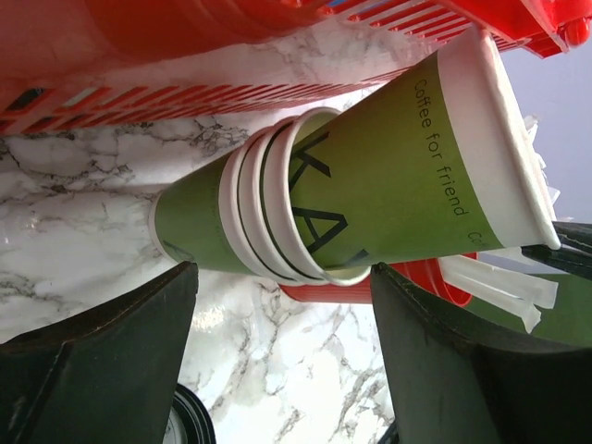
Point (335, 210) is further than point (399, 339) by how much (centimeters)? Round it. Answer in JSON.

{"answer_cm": 3}

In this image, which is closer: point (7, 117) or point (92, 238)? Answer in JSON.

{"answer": "point (7, 117)"}

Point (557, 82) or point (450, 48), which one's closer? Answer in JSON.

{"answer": "point (450, 48)"}

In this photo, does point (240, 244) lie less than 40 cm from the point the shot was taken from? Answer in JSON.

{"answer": true}

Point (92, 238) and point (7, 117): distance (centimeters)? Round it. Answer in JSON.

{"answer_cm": 9}

